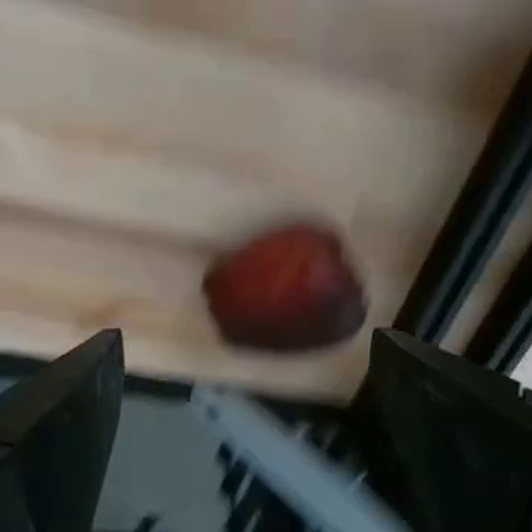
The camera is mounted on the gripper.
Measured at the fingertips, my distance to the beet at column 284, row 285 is 0.124 m.
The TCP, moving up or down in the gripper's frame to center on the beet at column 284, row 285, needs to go 0.033 m down.
